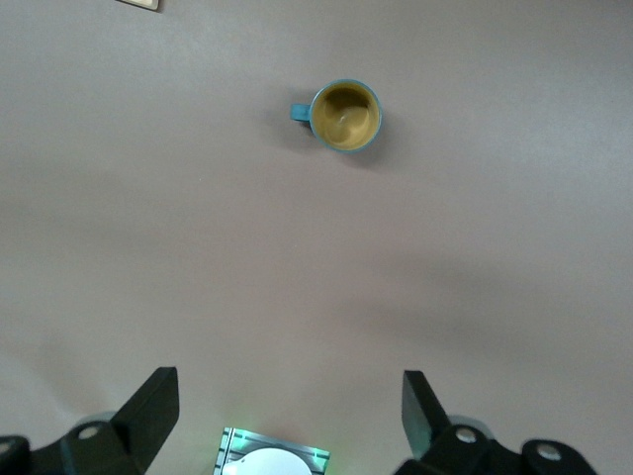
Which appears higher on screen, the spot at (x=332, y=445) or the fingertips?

the fingertips

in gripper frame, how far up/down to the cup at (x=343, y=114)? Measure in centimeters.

18.9 cm up

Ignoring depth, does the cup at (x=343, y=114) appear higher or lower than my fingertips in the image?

higher

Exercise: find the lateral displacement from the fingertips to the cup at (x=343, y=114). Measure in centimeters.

4.9 cm to the right

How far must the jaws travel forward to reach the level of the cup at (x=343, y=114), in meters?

0.392 m

